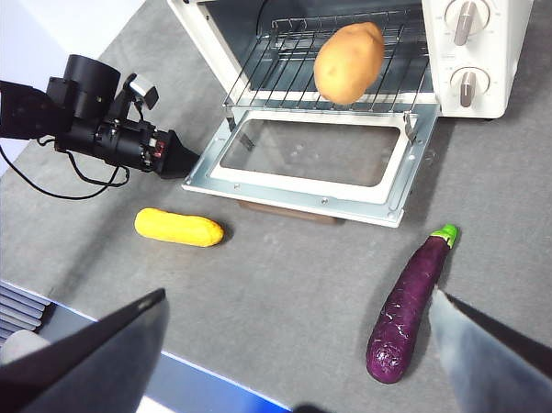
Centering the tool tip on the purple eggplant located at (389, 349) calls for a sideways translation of 3.0 inches right.
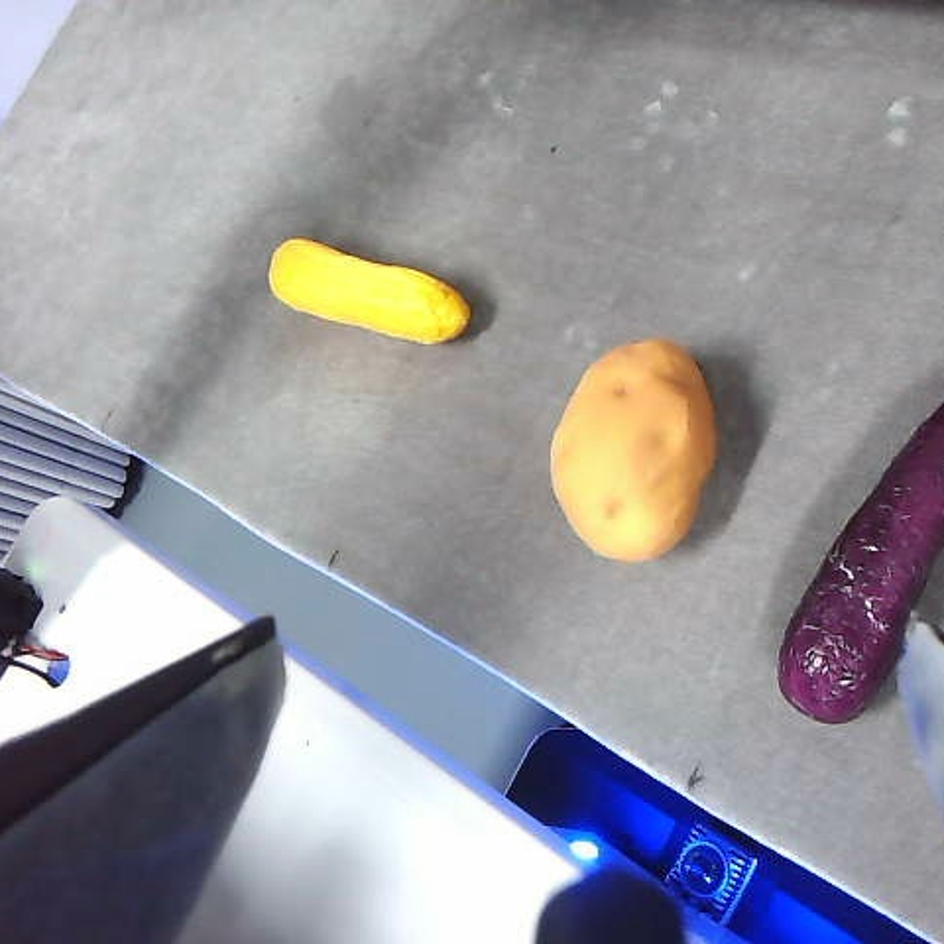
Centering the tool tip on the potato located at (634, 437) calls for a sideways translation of 0.6 inches right.
